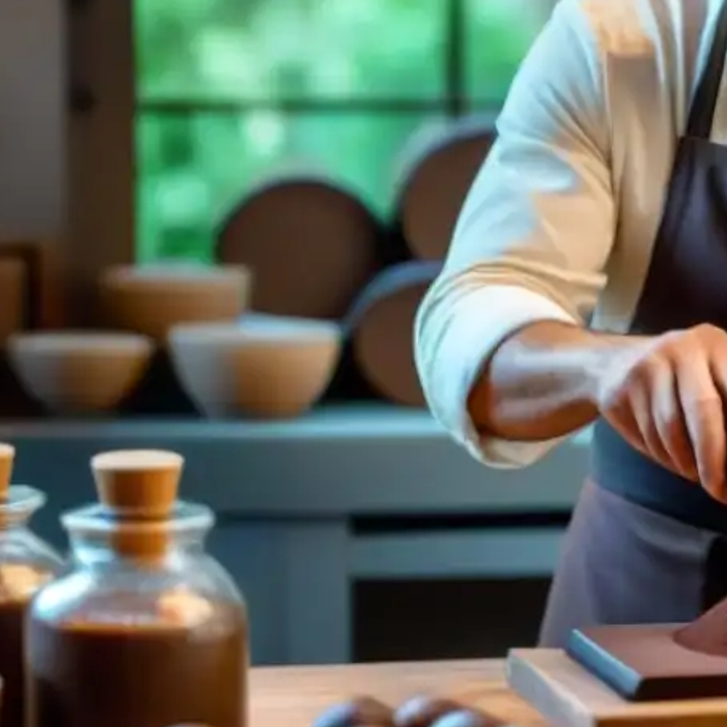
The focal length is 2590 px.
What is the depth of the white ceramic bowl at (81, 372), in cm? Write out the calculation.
Endpoints: (7, 353), (154, 353)
True size ~ 23.3 cm
Size in pixels = 154 - 7 = 147 px
Depth = focal length * true size / size in pixels = 2590 * 23.3 / 147 = 410.5 cm
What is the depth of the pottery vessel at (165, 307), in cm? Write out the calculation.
Endpoints: (99, 299), (249, 299)
True size ~ 24.7 cm
Size in pixels = 249 - 99 = 150 px
Depth = focal length * true size / size in pixels = 2590 * 24.7 / 150 = 426.5 cm
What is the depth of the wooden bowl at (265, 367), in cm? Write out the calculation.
Endpoints: (166, 349), (342, 349)
True size ~ 27.8 cm
Size in pixels = 342 - 166 = 176 px
Depth = focal length * true size / size in pixels = 2590 * 27.8 / 176 = 409.1 cm
